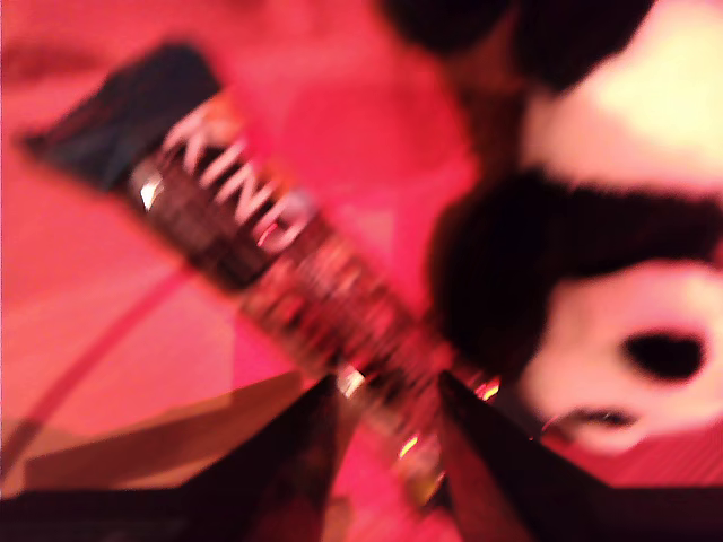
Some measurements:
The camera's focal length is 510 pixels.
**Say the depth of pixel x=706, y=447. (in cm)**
Estimated at 24 centimetres.

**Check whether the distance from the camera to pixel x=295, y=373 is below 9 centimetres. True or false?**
False.

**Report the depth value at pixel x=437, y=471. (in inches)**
6 inches.

